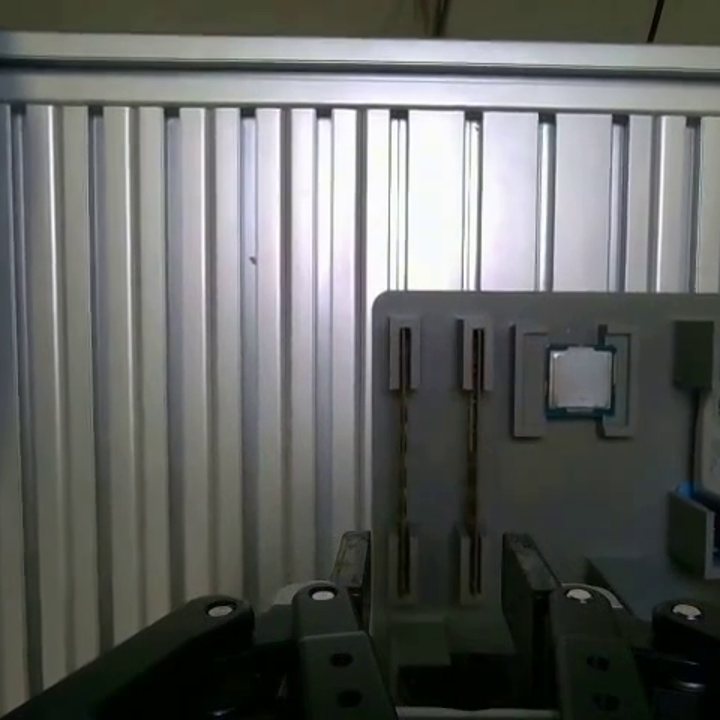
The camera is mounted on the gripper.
Estimate depth: the ram.

31.0 cm.

will need to grip the processor, how wide is it

3.4 cm.

How far apart, point to point, are the grey holder at pixel (635,497) and the ram at pixel (473,435)?

9.4 cm.

